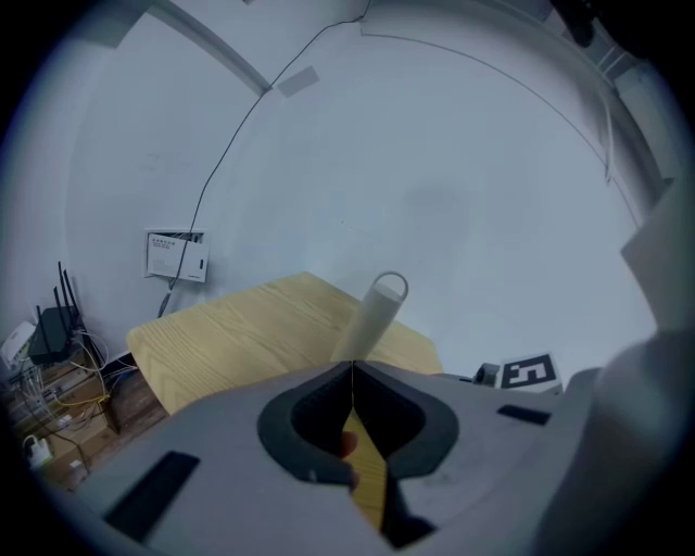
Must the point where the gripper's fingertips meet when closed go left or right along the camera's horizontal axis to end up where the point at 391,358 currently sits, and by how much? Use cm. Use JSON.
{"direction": "right", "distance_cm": 10.1}

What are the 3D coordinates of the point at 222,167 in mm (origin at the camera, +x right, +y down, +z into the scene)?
(-605, -526, 577)

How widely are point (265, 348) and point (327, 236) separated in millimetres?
484

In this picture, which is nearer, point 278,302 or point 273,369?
point 273,369

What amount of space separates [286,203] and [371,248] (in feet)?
1.387

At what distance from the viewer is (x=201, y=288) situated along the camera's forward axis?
847 millimetres

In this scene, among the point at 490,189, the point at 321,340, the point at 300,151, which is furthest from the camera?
the point at 300,151

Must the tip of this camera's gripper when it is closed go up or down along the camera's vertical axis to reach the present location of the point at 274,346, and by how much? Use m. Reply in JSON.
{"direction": "down", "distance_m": 0.072}

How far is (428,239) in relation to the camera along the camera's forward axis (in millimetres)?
550

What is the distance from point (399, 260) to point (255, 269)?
0.678m

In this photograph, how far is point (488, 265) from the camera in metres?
0.508

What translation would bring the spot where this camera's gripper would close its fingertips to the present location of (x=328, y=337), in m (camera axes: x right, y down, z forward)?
(-0.056, 0.085, 0.257)

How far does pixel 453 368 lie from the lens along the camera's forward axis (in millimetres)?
610

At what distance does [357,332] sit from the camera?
10.00 inches

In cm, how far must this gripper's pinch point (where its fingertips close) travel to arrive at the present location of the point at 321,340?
25.9

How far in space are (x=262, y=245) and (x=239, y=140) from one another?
548 mm

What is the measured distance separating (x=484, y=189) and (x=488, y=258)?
10.29 inches

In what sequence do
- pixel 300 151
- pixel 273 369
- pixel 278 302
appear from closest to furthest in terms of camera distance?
pixel 273 369 < pixel 278 302 < pixel 300 151

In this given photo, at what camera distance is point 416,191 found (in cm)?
52.8

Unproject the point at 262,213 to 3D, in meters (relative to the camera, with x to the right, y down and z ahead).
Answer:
(-0.410, -0.306, 0.693)

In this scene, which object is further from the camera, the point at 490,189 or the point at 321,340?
the point at 490,189

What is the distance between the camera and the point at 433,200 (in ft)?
1.703

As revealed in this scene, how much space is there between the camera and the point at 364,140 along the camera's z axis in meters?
0.532

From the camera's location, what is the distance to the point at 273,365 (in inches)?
9.21

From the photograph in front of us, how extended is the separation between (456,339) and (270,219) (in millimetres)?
964

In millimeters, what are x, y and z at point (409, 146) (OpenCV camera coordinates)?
(228, -496, 497)
